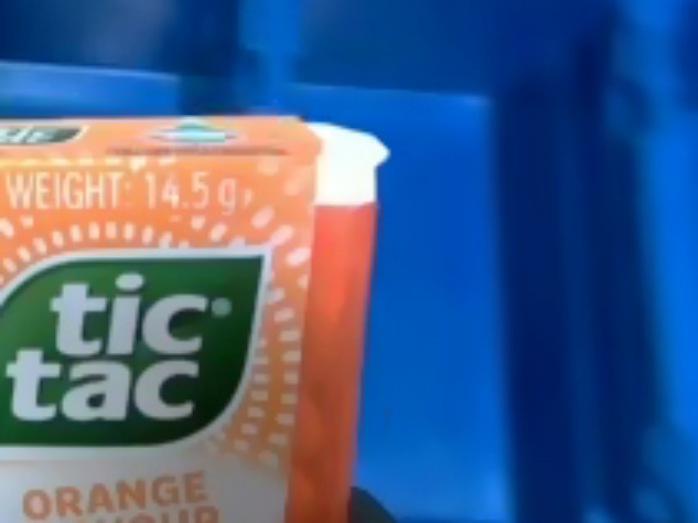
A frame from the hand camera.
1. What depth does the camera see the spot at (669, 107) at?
29.3 cm
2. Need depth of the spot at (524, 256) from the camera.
34.0 cm
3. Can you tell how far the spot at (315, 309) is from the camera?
7.8 cm
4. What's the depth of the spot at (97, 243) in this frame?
7.3 cm
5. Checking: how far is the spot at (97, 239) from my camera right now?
7.3 cm
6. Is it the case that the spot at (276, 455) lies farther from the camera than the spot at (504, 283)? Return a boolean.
false
